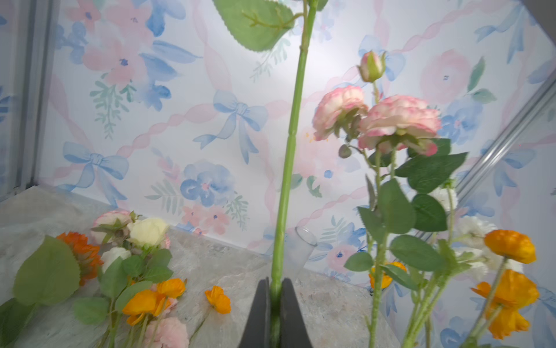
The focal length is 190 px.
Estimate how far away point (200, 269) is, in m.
0.50
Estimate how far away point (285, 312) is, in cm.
7.1
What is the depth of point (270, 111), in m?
0.52
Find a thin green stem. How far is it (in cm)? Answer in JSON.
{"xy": [307, 25], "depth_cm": 9.9}
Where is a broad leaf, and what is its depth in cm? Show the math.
Position in the image: (410, 248)
Edges: (411, 266), (423, 241)
Span in the image = √((423 - 411)² + (266 - 241)²) = 28 px
Physical span ≈ 2.4 cm
Distance from the camera = focal length · physical span / span in the image = 190 · 2.4 / 28 = 16.3 cm
